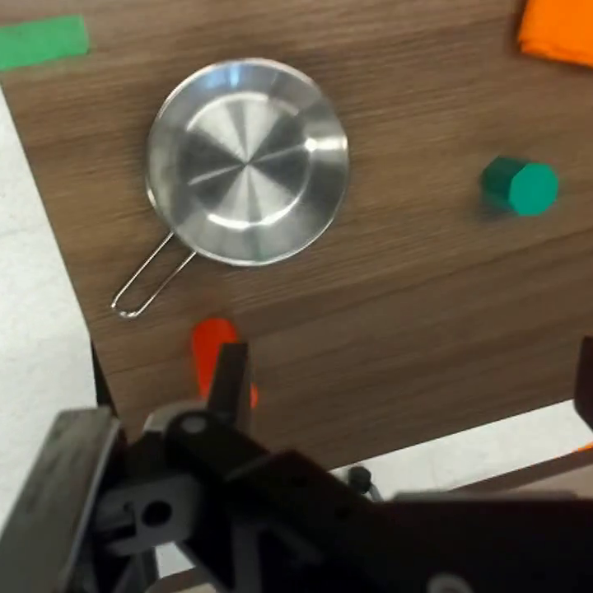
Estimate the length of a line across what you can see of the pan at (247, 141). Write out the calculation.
True span ≈ 12.9 cm
Opposite edges: (145, 177), (333, 219)
Apparent span = √((333 - 145)² + (219 - 177)²) = 193 px
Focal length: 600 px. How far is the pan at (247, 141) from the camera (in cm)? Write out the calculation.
Distance from the camera = focal length · true span / apparent span = 600 · 12.9 / 193 = 40.1 cm
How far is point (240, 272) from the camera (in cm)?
44.6
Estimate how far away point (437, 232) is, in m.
0.468
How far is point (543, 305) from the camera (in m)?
0.512
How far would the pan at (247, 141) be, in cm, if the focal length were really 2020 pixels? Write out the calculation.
Distance from the camera = focal length · true span / apparent span = 2020 · 12.9 / 193 = 135.0 cm
